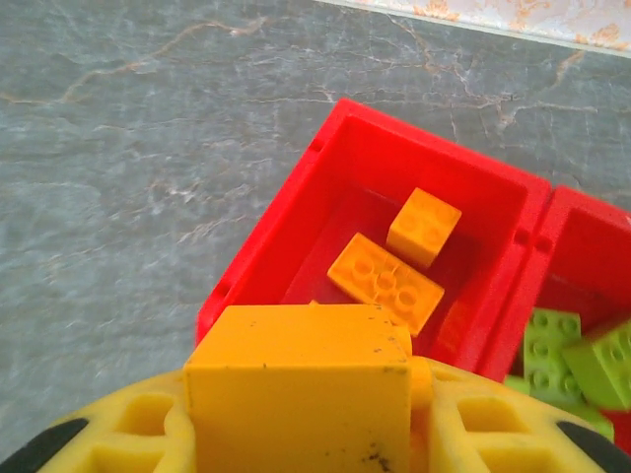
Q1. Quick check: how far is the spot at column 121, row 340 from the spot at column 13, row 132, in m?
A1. About 0.216m.

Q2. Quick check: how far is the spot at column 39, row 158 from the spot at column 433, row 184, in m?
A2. About 0.313m.

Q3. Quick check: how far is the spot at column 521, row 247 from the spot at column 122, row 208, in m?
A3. About 0.271m.

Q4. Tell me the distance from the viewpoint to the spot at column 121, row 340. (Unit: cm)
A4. Around 25.8cm.

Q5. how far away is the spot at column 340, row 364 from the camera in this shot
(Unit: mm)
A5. Close to 62mm.

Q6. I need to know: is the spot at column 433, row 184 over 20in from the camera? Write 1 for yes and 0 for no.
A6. 0

